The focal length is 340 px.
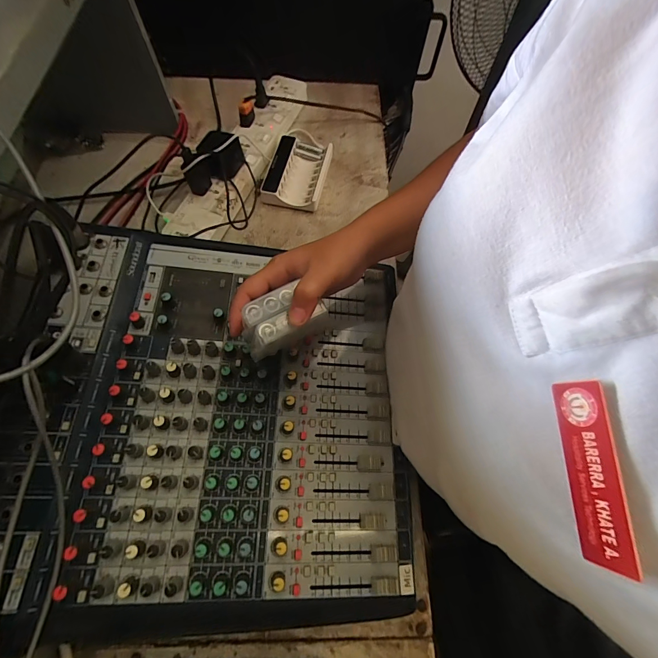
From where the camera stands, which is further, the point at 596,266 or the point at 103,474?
the point at 103,474

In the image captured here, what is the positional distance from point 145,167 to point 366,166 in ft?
1.164

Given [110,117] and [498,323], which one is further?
[110,117]

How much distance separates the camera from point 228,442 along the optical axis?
1.062 feet

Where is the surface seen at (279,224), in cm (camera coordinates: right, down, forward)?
(-7.3, -15.3, 50.2)

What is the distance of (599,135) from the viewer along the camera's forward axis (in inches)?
5.75

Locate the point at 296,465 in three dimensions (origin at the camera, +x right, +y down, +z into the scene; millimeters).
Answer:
(-31, 129, 326)

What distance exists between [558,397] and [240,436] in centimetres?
26.7

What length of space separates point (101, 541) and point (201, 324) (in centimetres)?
20.3

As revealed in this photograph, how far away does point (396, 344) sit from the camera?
12.31 inches

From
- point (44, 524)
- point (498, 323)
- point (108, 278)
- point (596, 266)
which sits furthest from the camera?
point (108, 278)

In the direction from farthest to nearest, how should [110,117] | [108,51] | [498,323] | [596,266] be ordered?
1. [110,117]
2. [108,51]
3. [498,323]
4. [596,266]

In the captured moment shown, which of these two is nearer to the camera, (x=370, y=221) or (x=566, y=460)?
(x=566, y=460)

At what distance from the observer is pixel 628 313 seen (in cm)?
12.7

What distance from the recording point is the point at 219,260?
1.298ft

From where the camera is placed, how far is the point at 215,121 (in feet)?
1.891

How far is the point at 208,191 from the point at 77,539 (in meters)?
0.420

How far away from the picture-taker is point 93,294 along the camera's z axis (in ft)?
1.130

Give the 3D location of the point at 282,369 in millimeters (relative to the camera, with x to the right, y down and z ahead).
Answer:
(-49, 42, 359)

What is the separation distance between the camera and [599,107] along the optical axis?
0.481 ft

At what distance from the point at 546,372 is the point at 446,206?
0.106 metres

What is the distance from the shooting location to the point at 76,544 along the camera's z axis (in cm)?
27.5

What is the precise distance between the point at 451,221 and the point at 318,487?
25.7 centimetres
